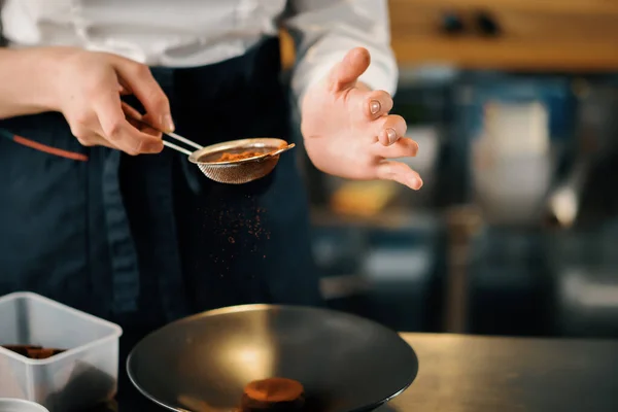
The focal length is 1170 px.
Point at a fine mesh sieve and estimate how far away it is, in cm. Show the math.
Location: (233, 146)
Edges: (128, 113), (276, 163)
Size in the image = sqrt((276 - 128)**2 + (163 - 113)**2) = 156 px
Physical size ~ 13.5 cm
Depth = focal length * physical size / size in the image = 1170 * 13.5 / 156 = 101.2 cm
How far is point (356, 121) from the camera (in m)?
1.001
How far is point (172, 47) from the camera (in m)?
1.132
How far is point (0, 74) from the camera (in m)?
1.054
